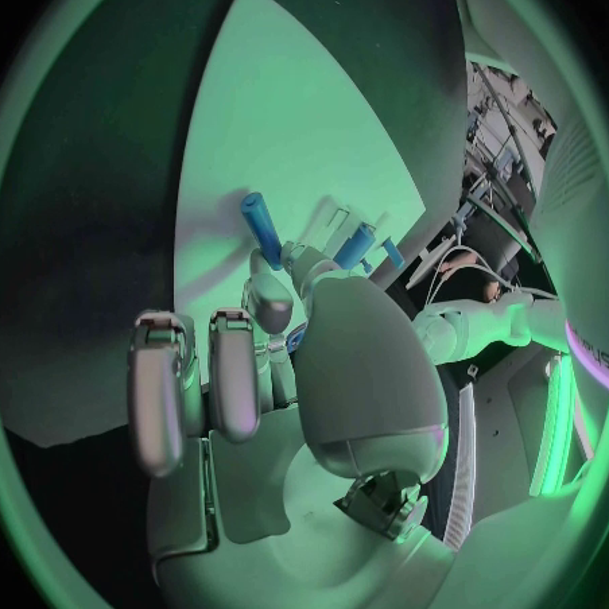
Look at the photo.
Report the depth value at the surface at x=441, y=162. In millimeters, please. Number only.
202
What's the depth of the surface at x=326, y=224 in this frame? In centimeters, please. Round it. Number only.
15
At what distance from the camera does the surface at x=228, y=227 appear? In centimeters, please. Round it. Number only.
11
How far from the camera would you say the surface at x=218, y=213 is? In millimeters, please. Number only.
100
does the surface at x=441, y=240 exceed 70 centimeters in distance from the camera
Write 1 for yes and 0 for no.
1
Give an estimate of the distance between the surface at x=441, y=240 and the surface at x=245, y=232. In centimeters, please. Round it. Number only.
178
